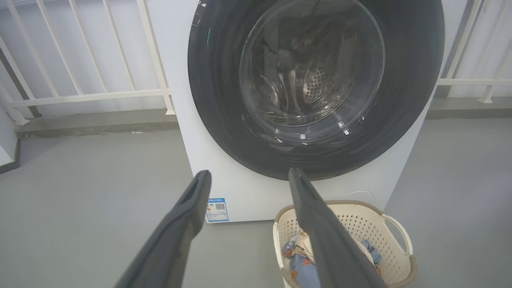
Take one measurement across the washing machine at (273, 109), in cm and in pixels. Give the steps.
Real span ~ 52.1 cm
Edges: (176, 111), (427, 107)
Span in the image = sqrt((427 - 176)**2 + (111 - 107)**2) = 251 px
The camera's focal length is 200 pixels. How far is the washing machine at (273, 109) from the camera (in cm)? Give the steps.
Depth = focal length * real span / span in the image = 200 * 52.1 / 251 = 41.5 cm
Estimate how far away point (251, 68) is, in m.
0.412
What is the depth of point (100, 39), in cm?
102.3
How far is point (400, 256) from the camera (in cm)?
41.3
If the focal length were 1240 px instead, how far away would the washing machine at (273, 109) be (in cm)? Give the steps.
Depth = focal length * real span / span in the image = 1240 * 52.1 / 251 = 257.4 cm
